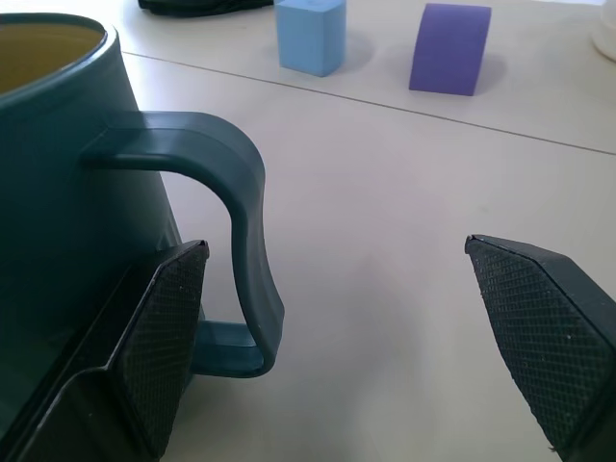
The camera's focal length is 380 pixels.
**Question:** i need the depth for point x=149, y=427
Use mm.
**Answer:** 62 millimetres

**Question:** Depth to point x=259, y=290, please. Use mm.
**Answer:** 94 millimetres

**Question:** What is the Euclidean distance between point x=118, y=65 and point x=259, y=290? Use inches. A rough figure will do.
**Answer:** 2 inches

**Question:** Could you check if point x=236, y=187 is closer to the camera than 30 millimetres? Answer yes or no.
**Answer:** no

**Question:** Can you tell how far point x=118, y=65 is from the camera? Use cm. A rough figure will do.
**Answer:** 8 centimetres

